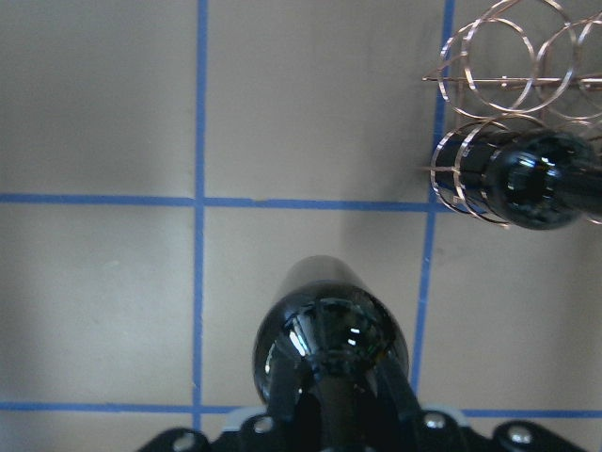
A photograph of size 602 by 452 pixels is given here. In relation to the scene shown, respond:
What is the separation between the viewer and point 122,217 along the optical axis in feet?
1.497

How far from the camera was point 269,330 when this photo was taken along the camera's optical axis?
0.191 meters

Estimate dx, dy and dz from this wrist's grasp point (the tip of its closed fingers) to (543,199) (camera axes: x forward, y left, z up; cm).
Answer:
(12.2, -14.3, 7.6)

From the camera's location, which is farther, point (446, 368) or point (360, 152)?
point (446, 368)

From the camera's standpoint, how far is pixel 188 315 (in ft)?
1.560

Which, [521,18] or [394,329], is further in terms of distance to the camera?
[521,18]

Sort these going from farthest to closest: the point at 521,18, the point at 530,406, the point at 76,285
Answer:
the point at 530,406
the point at 76,285
the point at 521,18

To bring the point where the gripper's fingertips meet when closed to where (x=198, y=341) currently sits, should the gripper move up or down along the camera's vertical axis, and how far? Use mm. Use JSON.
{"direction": "down", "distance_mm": 71}

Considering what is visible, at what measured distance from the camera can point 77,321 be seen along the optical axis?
47.4cm

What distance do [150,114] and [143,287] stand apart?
183 millimetres

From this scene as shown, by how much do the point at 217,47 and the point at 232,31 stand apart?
0.071ft

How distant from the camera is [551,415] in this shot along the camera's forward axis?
1.661 ft

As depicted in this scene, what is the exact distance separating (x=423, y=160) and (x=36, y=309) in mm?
446

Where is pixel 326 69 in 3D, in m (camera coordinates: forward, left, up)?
(0.437, -0.020, 0.155)

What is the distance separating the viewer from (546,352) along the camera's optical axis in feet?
1.616

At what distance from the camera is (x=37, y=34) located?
1.395ft

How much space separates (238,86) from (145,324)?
27.4 cm

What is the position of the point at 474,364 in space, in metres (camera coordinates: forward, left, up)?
(0.493, -0.191, -0.161)

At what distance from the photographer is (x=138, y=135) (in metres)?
0.443

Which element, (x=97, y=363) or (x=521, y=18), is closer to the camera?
(x=521, y=18)

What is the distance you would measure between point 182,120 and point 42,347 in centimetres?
29.6

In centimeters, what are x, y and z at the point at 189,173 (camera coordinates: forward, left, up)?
(45.0, 12.1, 5.1)

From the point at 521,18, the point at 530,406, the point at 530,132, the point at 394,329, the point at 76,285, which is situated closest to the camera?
the point at 394,329

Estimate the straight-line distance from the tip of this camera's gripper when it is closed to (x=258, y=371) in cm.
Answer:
4.7

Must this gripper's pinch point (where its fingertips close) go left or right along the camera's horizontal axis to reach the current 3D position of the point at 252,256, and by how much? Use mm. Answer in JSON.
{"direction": "left", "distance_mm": 69}

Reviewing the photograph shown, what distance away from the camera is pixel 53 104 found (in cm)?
43.6

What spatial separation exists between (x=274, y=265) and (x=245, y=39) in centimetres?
23.2
